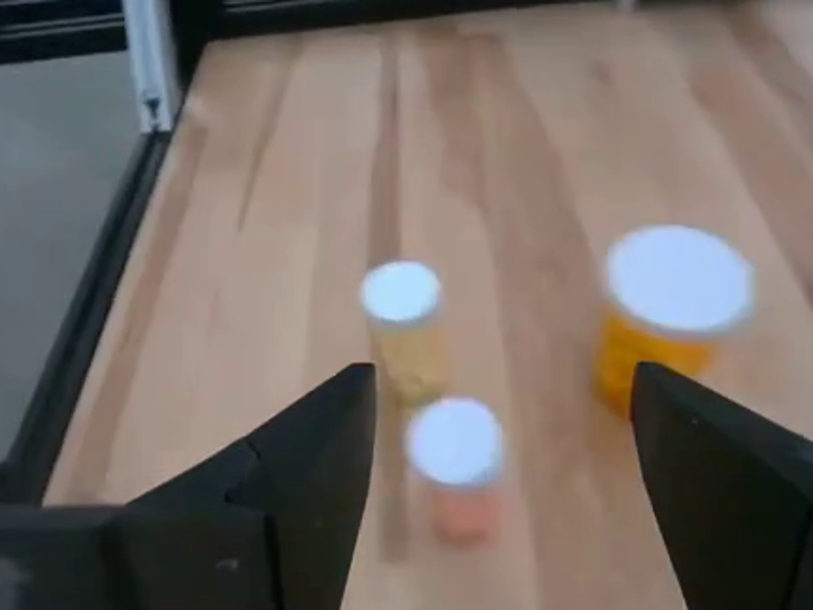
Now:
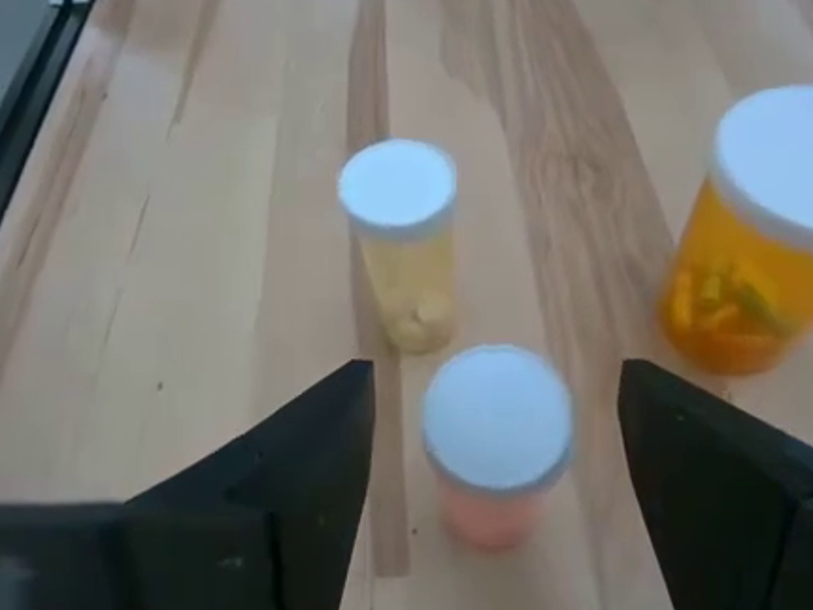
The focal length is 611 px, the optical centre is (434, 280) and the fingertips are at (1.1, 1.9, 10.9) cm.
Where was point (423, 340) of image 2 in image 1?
[420, 397]
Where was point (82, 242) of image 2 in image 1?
[171, 325]
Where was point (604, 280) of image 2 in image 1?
[558, 352]
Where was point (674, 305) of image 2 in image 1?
[603, 371]
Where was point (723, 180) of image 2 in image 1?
[609, 293]
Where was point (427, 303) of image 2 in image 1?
[423, 372]
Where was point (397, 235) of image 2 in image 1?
[400, 327]
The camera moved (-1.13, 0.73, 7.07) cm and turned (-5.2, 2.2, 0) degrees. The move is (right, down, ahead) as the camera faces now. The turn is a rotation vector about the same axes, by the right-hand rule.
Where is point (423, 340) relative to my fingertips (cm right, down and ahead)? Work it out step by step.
In image 1: (420, 397)
Lens distortion: small
Without the rotation = (420, 397) rotated by (5.2, -2.2, 0) degrees = (397, 340)
Shift in x = 397 − 423 = -26 px
Pixels from centre = 397 − 434 = -37 px
Depth = (focal length × move right − pixels from centre × move ahead) ÷ shift = (611 × (-1.13) − (-37) × 7.07) ÷ (-26) = (-690.43 − (-261.59)) ÷ (-26) = -428.84 ÷ (-26) = 16.5 cm
Right of the camera = (x − centre x) × depth ÷ focal length = (423 − 434) × 16.5 ÷ 611 = -0.3 cm
Down from the camera = (y − centre y) × depth ÷ focal length = (340 − 280) × 16.5 ÷ 611 = 1.6 cm
Offset = (right, down, depth) − fingertips = (-0.3, 1.6, 16.5) − (1.1, 1.9, 10.9) = (-1.4, -0.3, 5.6) cm
Between the fingers? no
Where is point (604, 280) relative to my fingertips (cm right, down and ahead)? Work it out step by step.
In image 1: (558, 352)
Lens distortion: small
Without the rotation = (558, 352) rotated by (5.2, -2.2, 0) degrees = (533, 296)
Shift in x = 533 − 604 = -71 px
Pixels from centre = 533 − 434 = 99 px
Depth = (focal length × move right − pixels from centre × move ahead) ÷ shift = (611 × (-1.13) − 99 × 7.07) ÷ (-71) = (-690.43 − 699.93) ÷ (-71) = -1390.36 ÷ (-71) = 19.6 cm
Right of the camera = (x − centre x) × depth ÷ focal length = (604 − 434) × 19.6 ÷ 611 = 5.5 cm
Down from the camera = (y − centre y) × depth ÷ focal length = (280 − 280) × 19.6 ÷ 611 = 0.0 cm
Offset = (right, down, depth) − fingertips = (5.5, 0.0, 19.6) − (1.1, 1.9, 10.9) = (4.4, -1.9, 8.7) cm
Between the fingers? no
